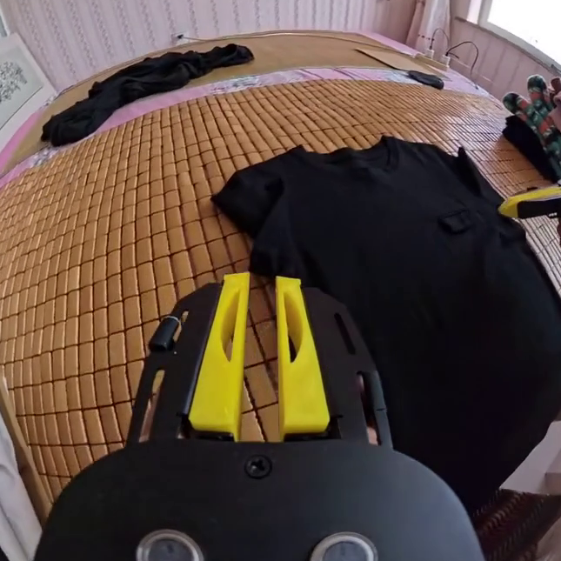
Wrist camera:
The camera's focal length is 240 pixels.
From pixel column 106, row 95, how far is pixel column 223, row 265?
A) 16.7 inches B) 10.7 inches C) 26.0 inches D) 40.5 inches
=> C) 26.0 inches
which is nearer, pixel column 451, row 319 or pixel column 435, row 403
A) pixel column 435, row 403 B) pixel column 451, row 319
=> A) pixel column 435, row 403
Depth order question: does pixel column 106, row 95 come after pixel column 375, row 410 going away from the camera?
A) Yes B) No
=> A) Yes
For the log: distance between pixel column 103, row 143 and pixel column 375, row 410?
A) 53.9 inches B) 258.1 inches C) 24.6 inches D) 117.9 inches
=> C) 24.6 inches
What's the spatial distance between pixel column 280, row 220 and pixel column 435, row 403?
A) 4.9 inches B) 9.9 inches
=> B) 9.9 inches
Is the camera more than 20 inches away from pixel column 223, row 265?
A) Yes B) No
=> B) No
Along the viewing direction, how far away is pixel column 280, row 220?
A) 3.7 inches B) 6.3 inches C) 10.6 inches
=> C) 10.6 inches
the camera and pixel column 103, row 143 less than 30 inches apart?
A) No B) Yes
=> B) Yes
